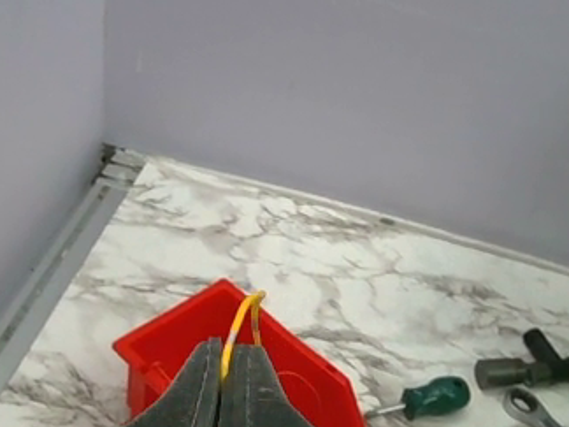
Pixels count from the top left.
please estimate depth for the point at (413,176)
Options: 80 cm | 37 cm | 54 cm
80 cm
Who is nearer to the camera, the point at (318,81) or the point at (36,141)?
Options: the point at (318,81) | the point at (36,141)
the point at (36,141)
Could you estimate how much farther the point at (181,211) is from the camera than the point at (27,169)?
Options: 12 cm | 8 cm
12 cm
